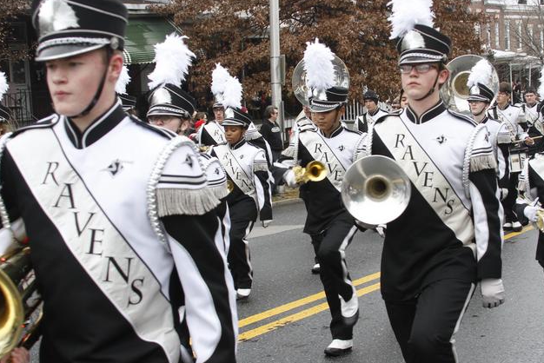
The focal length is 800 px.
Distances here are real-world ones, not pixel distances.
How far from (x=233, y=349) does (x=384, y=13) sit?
67.0 feet

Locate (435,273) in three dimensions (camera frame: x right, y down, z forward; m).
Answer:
(0.89, 0.51, 4.34)

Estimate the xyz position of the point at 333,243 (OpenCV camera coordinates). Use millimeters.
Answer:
(518, 525, 6761)

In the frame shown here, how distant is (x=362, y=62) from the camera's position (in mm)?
22536

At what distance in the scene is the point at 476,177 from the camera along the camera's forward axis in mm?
4323

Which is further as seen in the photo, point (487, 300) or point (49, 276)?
point (487, 300)

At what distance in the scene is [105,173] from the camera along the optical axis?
2750 mm

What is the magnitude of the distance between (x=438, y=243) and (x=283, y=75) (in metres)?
14.2

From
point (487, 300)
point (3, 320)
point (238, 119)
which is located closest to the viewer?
point (3, 320)

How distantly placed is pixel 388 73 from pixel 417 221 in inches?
724

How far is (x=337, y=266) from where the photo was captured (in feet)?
21.8

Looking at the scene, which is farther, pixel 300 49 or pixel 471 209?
pixel 300 49

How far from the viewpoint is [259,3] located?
2202 centimetres

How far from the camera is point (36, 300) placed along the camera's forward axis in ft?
9.18

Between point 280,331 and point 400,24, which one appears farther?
point 280,331

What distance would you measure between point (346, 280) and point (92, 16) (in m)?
4.32

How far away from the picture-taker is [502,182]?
42.1 feet

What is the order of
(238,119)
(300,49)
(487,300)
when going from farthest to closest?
(300,49), (238,119), (487,300)

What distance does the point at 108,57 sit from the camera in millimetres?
2810

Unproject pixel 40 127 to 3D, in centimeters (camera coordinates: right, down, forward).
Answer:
(-83, -19, 292)

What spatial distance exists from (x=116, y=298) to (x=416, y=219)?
7.16 feet

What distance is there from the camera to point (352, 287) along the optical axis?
21.9ft

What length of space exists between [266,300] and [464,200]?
167 inches
